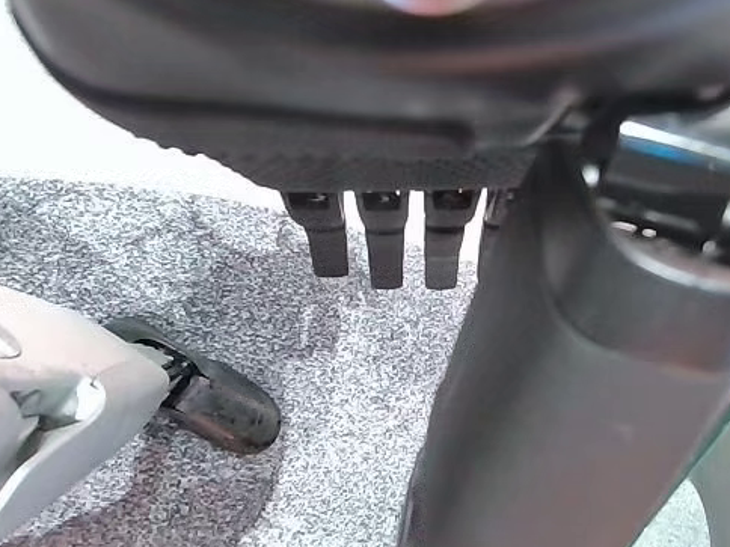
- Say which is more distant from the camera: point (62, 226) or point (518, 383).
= point (62, 226)
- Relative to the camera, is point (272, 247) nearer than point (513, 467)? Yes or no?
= no
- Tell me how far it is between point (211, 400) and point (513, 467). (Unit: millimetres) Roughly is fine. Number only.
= 408
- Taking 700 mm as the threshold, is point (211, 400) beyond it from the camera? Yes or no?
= no
